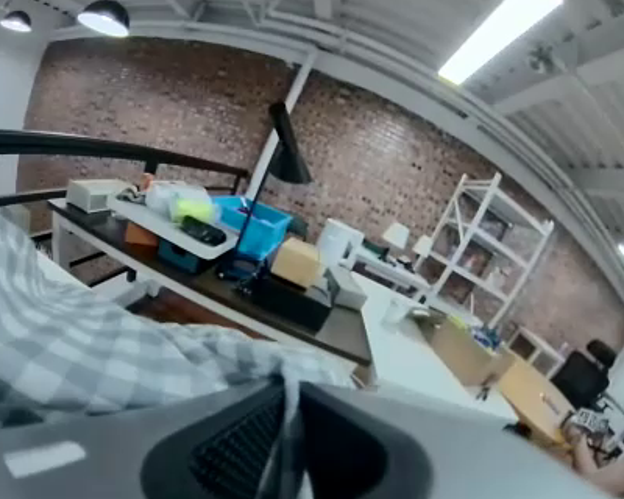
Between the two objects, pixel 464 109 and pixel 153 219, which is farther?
pixel 464 109

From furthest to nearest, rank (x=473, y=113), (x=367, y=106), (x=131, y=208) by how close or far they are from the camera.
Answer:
(x=367, y=106), (x=473, y=113), (x=131, y=208)

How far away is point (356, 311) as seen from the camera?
83.7 cm

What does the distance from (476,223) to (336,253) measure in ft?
5.57

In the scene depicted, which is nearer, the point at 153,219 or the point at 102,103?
the point at 153,219

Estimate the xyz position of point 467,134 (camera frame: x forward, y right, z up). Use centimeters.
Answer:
(239.3, 181.8, 135.4)

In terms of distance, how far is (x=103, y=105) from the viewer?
2.55 metres

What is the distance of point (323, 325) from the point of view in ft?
1.98

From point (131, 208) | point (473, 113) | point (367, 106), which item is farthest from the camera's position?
point (367, 106)

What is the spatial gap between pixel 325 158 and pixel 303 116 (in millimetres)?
549

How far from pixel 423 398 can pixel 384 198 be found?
240.1 centimetres

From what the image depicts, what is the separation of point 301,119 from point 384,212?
1424 millimetres

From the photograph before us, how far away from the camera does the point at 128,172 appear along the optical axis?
9.005 feet

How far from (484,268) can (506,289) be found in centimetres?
38.2

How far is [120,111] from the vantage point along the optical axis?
2570 millimetres

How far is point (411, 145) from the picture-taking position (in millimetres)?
2513

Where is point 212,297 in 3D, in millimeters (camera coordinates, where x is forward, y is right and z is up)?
(572, -258, -123)

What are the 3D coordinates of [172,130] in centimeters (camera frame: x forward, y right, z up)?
(261.4, -178.0, 159.2)

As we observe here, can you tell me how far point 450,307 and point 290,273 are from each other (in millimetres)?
2267

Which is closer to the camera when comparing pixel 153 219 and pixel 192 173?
pixel 153 219

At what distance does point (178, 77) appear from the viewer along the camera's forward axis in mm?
2458

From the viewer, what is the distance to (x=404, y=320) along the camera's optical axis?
3.096 feet

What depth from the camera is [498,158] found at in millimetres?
2403
